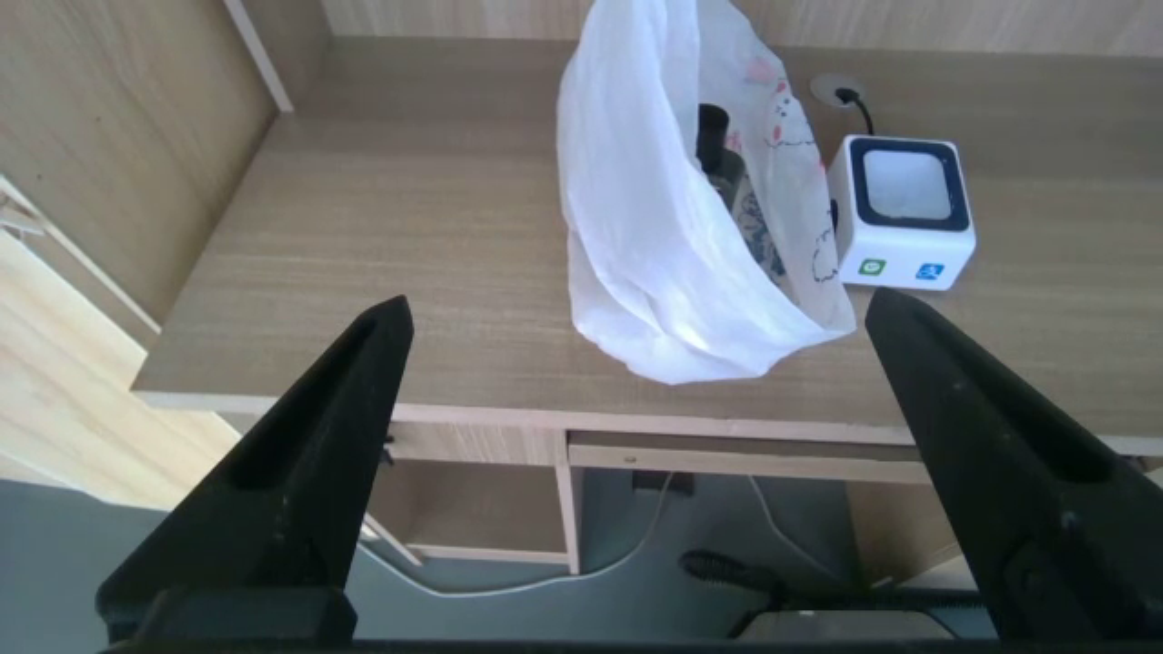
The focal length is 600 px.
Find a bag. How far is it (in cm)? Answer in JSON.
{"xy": [684, 309], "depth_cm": 37.2}
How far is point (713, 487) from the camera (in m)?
1.125
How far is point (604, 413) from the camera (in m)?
0.422
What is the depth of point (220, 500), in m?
0.079
